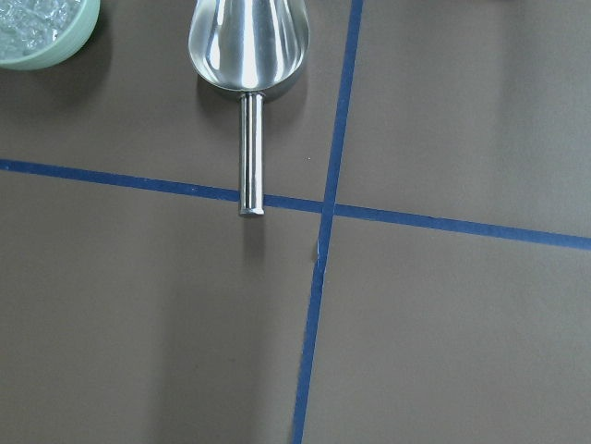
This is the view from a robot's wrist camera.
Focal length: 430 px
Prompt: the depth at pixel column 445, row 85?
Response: Around 36.9 cm.

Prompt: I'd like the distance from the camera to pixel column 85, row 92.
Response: Around 38.0 cm.

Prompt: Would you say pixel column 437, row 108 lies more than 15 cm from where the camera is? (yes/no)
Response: Yes.

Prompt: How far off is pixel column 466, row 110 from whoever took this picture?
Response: Around 36.7 cm.

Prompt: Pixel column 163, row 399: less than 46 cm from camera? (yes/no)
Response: Yes.

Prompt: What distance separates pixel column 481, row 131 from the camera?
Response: Around 36.6 cm.

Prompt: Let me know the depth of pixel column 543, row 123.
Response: Around 36.4 cm.

